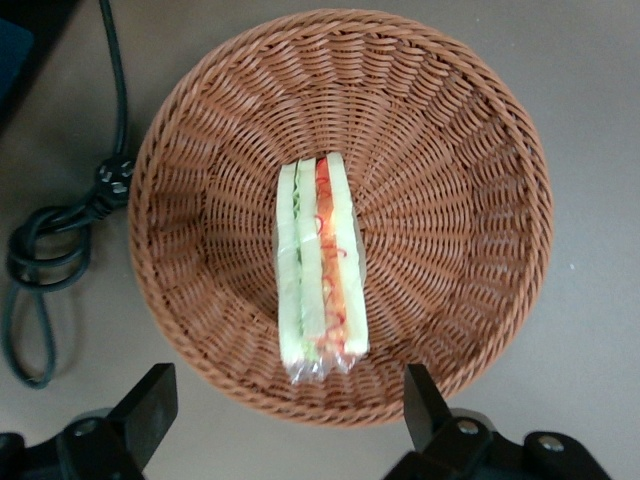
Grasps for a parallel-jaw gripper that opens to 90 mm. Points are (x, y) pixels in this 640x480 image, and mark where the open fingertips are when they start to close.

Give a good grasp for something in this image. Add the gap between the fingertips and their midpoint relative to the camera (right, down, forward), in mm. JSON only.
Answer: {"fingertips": [[253, 304], [387, 268]], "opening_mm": 84, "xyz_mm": [-2, 25, 233]}

